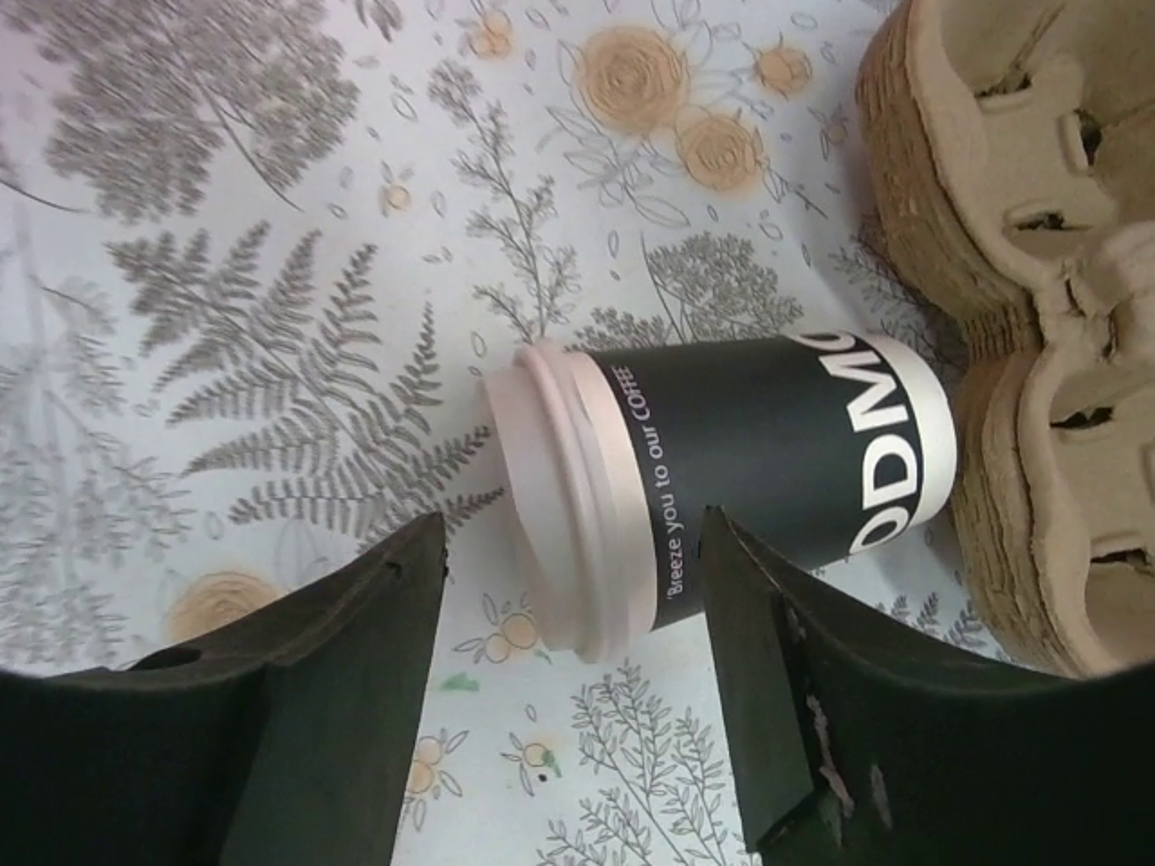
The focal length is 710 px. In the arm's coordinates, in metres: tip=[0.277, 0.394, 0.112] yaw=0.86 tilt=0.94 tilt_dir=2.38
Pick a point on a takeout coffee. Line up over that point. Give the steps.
Takeout coffee: at (722, 489)
Where the gripper would land: (569, 529)
Error right in the image ~ 0.038 m
Error up in the image ~ 0.009 m
Image right, in the arm's axes = (cos(yaw), sin(yaw)) = (cos(0.86), sin(0.86)) = (0.652, 0.758)
Image up, in the arm's axes = (-sin(yaw), cos(yaw)) = (-0.758, 0.652)
Move = error right * image right + error up * image up = 0.038 * (0.652, 0.758) + 0.009 * (-0.758, 0.652) = (0.018, 0.035) m
Target = tip + move = (0.277, 0.394) + (0.018, 0.035) = (0.295, 0.429) m
Length of the move = sqrt(0.018**2 + 0.035**2) = 0.039 m
Lined up before moving (within 0.02 m)? 0.039 >= 0.02, so no
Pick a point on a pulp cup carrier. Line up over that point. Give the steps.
Pulp cup carrier: at (1029, 361)
Where the gripper would land: (569, 529)
Error right in the image ~ 0.123 m
Error up in the image ~ 0.043 m
Image right, in the arm's axes = (cos(yaw), sin(yaw)) = (cos(0.86), sin(0.86)) = (0.652, 0.758)
Image up, in the arm's axes = (-sin(yaw), cos(yaw)) = (-0.758, 0.652)
Move = error right * image right + error up * image up = 0.123 * (0.652, 0.758) + 0.043 * (-0.758, 0.652) = (0.048, 0.121) m
Target = tip + move = (0.277, 0.394) + (0.048, 0.121) = (0.325, 0.515) m
Length of the move = sqrt(0.048**2 + 0.121**2) = 0.130 m
Lined up before moving (within 0.02 m)? 0.130 >= 0.02, so no
